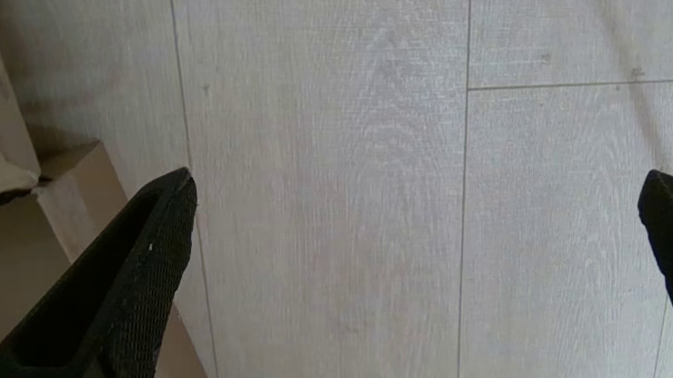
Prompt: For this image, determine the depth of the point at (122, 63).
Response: The depth is 15.5 inches.

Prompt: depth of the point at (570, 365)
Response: About 20.0 inches from the camera.

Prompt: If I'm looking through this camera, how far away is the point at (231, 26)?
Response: It's roughly 15.5 inches from the lens.

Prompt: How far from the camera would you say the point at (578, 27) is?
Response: Estimated at 16.7 inches.

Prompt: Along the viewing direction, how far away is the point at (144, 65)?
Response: The point at (144, 65) sits about 15.5 inches away.

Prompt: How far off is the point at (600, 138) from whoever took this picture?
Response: Depth: 17.8 inches.

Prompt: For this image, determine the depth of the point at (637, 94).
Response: Roughly 17.5 inches.

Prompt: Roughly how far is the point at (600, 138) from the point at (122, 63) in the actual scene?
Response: About 14.0 inches, straight-line.

